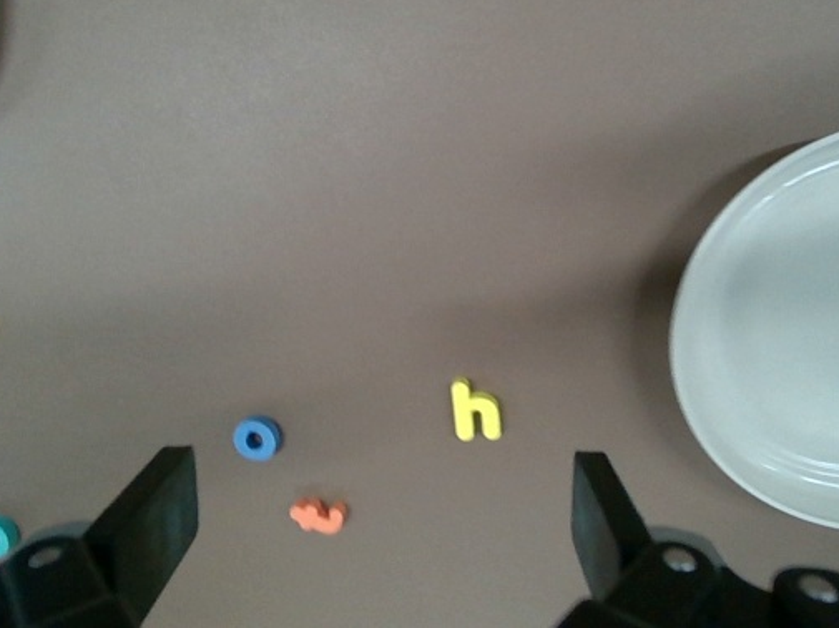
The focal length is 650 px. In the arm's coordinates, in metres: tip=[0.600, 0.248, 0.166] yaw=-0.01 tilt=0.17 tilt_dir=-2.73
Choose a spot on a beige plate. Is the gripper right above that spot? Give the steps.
Beige plate: pixel (826, 328)
Going straight down, the gripper lands at: (460, 284)
Gap right in the image ≈ 0.179 m
Gap up in the image ≈ -0.016 m
Image right, in the arm's axes = (cos(yaw), sin(yaw)) = (cos(-0.01), sin(-0.01)) = (1.000, -0.010)
Image up, in the arm's axes = (-sin(yaw), cos(yaw)) = (0.010, 1.000)
Move = gap right * image right + gap up * image up = 0.179 * (1.000, -0.010) + (-0.016) * (0.010, 1.000) = (0.179, -0.018) m
Target = tip + move = (0.600, 0.248) + (0.179, -0.018) = (0.779, 0.230) m
Distance to move = sqrt(0.179^2 + (-0.018)^2) = 0.180 m
Lined up (within 0.02 m)? 0.180 >= 0.02, so no
